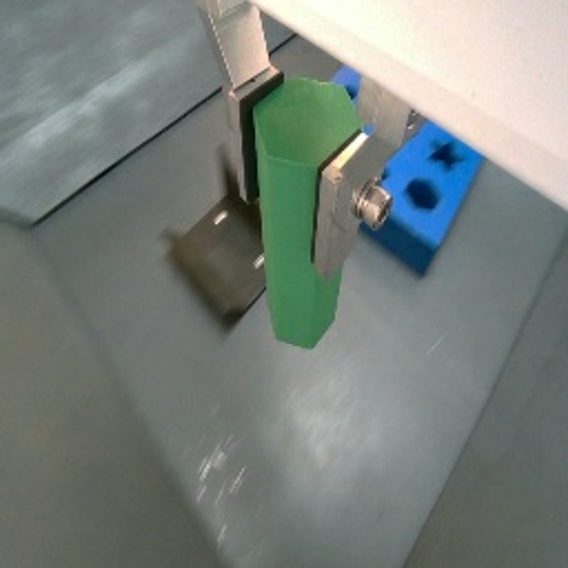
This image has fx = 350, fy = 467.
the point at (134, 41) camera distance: 51.7 centimeters
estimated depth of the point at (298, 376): 38.6 centimeters
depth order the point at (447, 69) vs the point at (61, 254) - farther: the point at (61, 254)
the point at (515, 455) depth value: 31.2 centimeters
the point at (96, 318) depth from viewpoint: 41.3 centimeters
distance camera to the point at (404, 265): 44.7 centimeters
